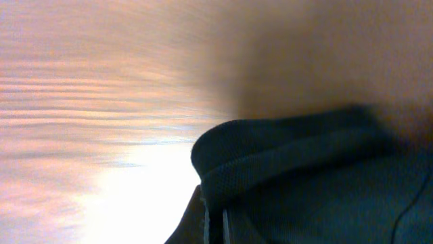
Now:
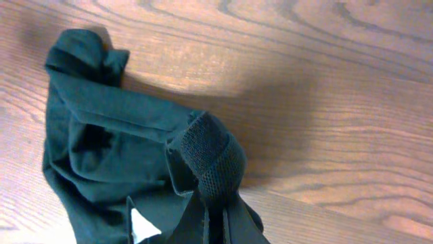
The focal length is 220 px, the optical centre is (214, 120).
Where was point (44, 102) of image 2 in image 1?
out of view
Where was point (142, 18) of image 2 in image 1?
out of view
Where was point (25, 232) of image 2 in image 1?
out of view
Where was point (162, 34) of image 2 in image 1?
out of view
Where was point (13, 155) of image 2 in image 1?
out of view
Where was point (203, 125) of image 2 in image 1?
moved
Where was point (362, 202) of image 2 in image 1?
out of view
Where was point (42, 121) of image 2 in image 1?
out of view
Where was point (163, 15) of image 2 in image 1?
out of view
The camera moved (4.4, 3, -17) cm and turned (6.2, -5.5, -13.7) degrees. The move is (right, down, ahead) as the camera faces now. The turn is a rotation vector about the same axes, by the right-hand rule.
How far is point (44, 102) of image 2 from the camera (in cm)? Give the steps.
Match in image 1: out of view, so can't triangulate
Depth by eye ≈ 38.9 cm
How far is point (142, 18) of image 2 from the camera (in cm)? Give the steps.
Match in image 1: out of view, so can't triangulate
Depth by eye ≈ 36.9 cm
